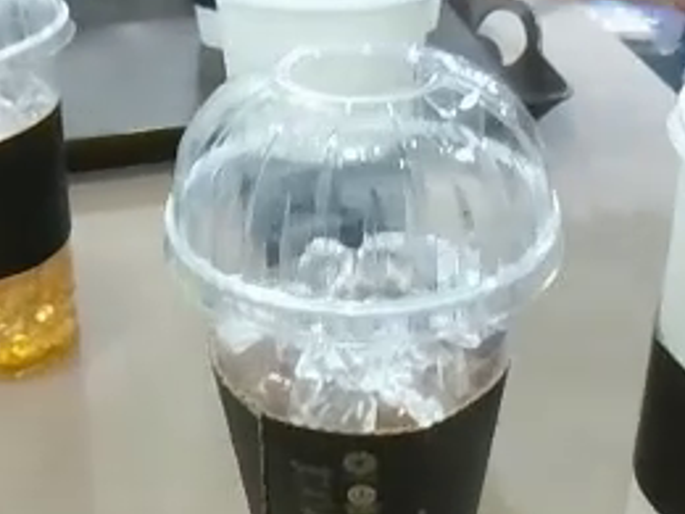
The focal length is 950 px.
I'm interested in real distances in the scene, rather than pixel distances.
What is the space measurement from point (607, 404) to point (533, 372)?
1.37 inches

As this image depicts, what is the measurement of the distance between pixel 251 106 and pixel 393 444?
0.081 m

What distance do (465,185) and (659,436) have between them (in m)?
0.133

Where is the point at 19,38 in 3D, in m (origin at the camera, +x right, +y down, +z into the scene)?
(-0.113, -0.080, 0.321)

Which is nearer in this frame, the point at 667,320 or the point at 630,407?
the point at 667,320

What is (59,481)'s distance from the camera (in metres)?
0.345

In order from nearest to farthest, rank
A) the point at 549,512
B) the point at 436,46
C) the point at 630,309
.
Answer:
the point at 549,512
the point at 630,309
the point at 436,46

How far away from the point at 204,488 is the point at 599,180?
1.005ft

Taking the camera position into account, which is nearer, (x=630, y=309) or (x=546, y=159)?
(x=630, y=309)

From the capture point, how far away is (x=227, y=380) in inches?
8.74

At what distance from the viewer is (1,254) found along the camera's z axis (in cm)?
35.6

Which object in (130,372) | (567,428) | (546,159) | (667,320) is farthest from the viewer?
(546,159)

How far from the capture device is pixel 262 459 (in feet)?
0.746

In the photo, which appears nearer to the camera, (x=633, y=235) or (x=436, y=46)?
(x=633, y=235)

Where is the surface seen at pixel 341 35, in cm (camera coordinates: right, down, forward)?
(-0.1, -7.7, 32.6)

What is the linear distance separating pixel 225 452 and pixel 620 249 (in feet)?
0.767

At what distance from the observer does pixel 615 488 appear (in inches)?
13.28

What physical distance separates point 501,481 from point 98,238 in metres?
0.255

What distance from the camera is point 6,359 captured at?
0.390m

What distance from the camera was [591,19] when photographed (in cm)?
77.6

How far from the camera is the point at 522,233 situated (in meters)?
0.195

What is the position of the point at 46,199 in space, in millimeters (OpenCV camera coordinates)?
(-115, -25, 361)

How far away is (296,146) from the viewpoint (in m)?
0.194
